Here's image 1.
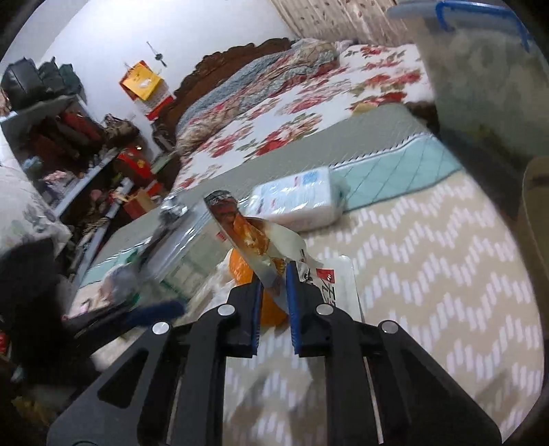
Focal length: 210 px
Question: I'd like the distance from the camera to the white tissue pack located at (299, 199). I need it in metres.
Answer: About 0.197 metres

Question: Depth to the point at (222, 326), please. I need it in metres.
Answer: About 0.070 metres

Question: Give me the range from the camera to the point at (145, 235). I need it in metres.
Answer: About 0.449 metres

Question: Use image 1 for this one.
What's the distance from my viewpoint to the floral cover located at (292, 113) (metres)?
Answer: About 0.737 metres

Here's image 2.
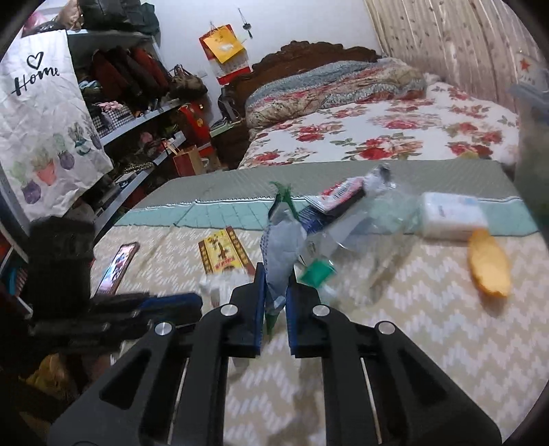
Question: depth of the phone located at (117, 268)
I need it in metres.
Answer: About 0.361 metres

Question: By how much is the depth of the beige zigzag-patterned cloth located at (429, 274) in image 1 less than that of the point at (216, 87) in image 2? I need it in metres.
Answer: 1.793 metres

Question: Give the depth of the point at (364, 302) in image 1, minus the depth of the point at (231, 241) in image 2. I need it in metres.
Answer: -0.155 metres

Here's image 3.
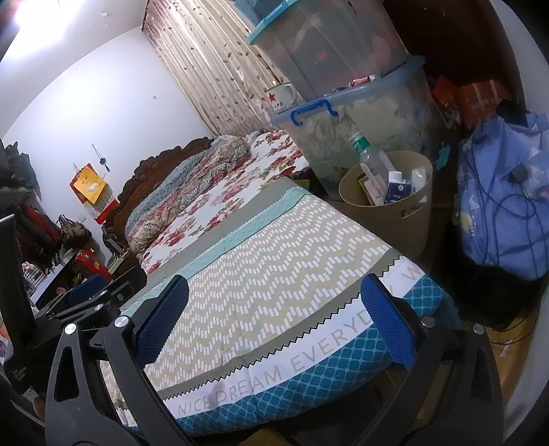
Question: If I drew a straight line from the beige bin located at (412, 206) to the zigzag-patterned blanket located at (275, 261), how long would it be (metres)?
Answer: About 0.267 metres

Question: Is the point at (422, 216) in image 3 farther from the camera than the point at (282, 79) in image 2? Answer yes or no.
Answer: No

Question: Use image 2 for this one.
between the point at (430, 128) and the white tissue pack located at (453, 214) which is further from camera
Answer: The point at (430, 128)

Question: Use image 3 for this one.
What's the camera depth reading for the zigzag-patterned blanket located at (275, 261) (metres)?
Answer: About 0.363 metres

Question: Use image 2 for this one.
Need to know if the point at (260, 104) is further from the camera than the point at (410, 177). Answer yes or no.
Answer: Yes

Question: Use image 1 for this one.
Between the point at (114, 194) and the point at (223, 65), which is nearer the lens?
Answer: The point at (114, 194)

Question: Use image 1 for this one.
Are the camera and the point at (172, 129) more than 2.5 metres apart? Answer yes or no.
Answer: No

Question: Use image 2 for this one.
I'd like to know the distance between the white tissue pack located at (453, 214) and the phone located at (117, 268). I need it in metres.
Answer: About 0.597 metres

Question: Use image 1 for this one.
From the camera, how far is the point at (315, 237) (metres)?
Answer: About 0.199 metres

